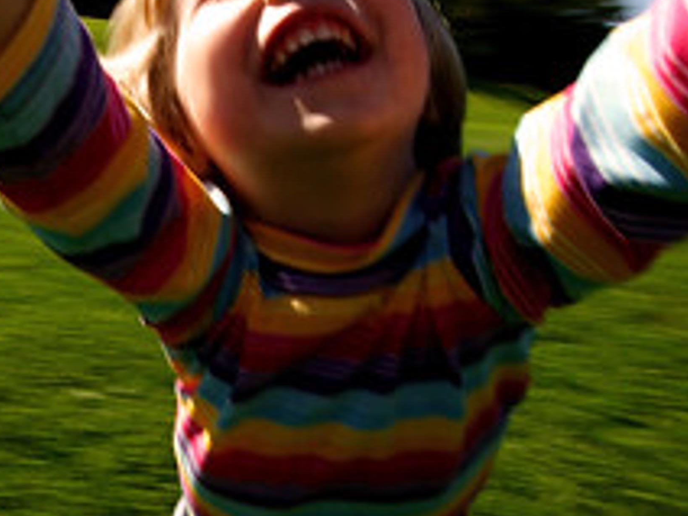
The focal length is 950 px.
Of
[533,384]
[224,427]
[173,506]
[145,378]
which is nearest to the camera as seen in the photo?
[224,427]

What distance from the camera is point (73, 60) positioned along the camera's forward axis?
3.39ft

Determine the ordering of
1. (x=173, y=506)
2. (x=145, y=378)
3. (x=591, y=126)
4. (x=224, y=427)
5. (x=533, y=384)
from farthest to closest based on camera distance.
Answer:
(x=533, y=384) → (x=145, y=378) → (x=173, y=506) → (x=224, y=427) → (x=591, y=126)

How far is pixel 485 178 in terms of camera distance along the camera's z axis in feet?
4.77

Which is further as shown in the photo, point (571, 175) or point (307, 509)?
point (307, 509)

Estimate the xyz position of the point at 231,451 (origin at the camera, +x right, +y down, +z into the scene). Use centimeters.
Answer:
(-17, 29, 140)

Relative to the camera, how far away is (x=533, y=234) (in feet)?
4.15

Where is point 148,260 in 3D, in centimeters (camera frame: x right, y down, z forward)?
(-25, 0, 120)

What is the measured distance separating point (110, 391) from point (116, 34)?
1957mm

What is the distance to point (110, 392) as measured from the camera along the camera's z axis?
11.6 ft

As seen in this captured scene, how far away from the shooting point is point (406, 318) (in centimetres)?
142

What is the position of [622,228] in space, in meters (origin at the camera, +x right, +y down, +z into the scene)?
(0.30, -0.03, 1.15)

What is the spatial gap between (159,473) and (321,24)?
74.8 inches

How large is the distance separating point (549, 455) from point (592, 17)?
4891 cm

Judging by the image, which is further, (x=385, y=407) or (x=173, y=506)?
(x=173, y=506)

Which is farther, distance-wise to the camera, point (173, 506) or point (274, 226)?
point (173, 506)

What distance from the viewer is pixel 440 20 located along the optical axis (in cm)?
196

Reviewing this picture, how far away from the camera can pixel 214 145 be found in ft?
4.64

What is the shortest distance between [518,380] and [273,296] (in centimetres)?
45

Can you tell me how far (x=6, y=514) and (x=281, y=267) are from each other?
1455 millimetres

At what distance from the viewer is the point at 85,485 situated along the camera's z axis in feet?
8.86

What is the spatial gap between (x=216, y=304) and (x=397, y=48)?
454mm

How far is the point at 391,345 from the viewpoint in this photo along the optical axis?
55.6 inches
